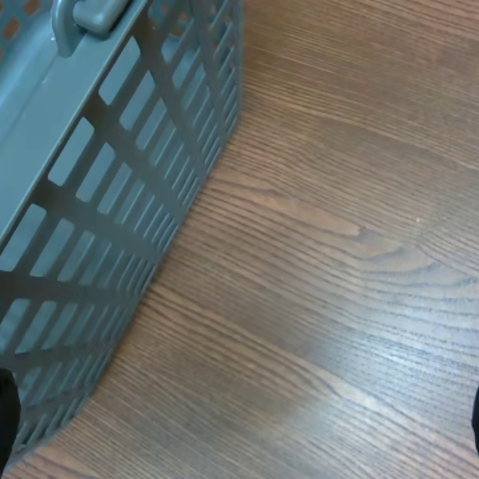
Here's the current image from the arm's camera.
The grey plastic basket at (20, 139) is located 9.8 centimetres from the end effector's fingertips.
